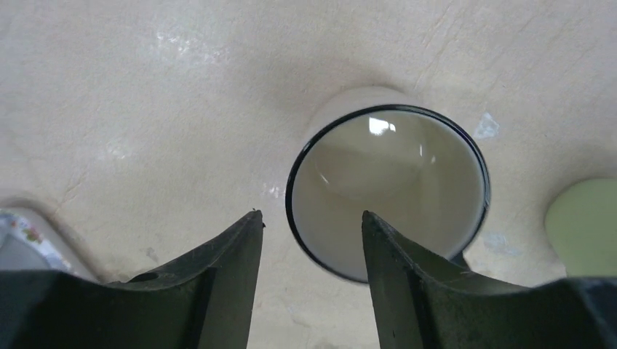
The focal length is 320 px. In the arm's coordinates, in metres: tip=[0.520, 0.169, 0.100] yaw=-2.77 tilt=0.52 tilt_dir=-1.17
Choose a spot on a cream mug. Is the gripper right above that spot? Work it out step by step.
Cream mug: pixel (391, 161)
Going straight down, the gripper lands at: (310, 231)
Offset right in the picture ≈ 0.054 m
Offset up in the picture ≈ 0.015 m
Picture right, in the arm's axes = (cos(yaw), sin(yaw)) = (cos(-2.77), sin(-2.77)) = (-0.932, -0.363)
Picture up, in the arm's axes = (-sin(yaw), cos(yaw)) = (0.363, -0.932)
Move = offset right × picture right + offset up × picture up = 0.054 × (-0.932, -0.363) + 0.015 × (0.363, -0.932) = (-0.045, -0.034) m
New position = tip + move = (0.520, 0.169) + (-0.045, -0.034) = (0.475, 0.135) m
Length of the move = √((-0.045)² + (-0.034)²) = 0.056 m
Lined up (within 0.02 m)? 0.056 ≥ 0.02, so no
